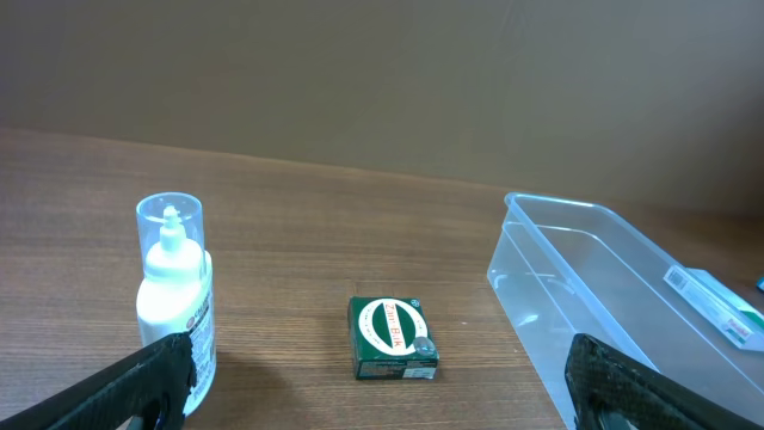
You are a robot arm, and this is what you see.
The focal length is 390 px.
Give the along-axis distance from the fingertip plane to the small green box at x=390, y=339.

6.0 inches.

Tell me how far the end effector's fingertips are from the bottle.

5.7 inches.

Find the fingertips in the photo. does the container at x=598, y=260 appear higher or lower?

Higher.

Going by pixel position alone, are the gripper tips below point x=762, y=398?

No.

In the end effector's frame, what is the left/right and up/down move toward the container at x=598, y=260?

9.4 inches right; 6.3 inches down.

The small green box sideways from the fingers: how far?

0.2 inches right.

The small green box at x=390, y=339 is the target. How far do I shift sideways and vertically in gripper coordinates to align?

0.2 inches right; 5.6 inches down.

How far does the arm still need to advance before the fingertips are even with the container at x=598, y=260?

11.5 inches.

